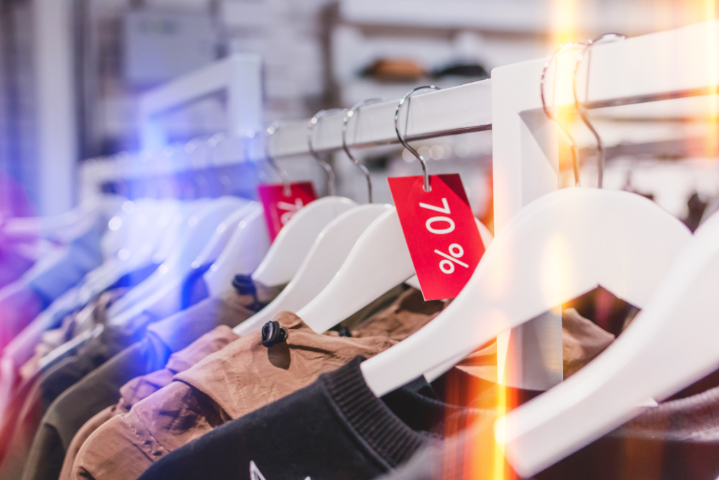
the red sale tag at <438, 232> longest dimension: 12 centimeters
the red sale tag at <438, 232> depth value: 74 centimeters
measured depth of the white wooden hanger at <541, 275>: 60 centimeters
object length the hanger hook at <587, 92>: 11 centimeters
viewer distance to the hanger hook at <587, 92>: 59 centimeters
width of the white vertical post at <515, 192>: 6 centimeters
